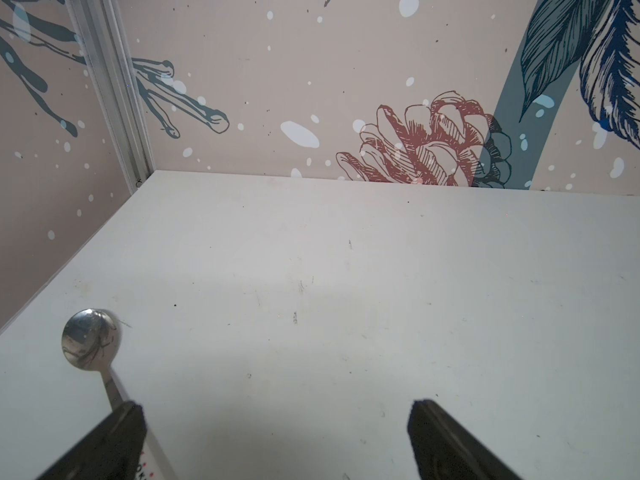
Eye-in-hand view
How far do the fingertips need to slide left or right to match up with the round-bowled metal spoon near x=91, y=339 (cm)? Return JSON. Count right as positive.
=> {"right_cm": -14.6}
